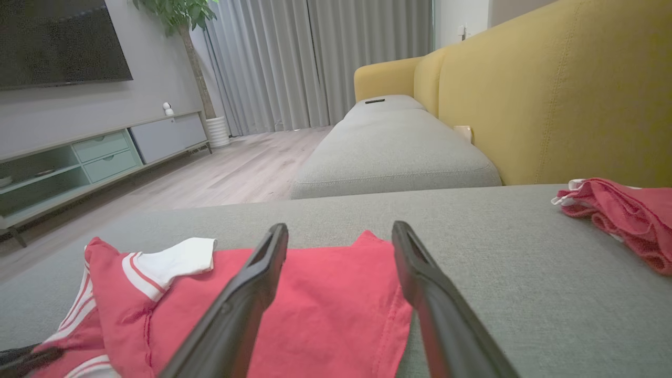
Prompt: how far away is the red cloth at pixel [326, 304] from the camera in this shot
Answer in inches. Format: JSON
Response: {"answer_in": 8.3}

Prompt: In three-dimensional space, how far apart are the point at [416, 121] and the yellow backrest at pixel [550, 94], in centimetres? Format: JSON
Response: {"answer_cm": 63.4}

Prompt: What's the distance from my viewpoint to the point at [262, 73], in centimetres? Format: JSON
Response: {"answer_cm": 367.2}

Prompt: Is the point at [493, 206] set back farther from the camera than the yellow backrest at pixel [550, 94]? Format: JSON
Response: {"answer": false}

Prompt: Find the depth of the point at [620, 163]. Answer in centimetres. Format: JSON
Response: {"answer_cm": 48.2}

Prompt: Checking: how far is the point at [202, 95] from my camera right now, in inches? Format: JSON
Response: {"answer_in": 126.0}

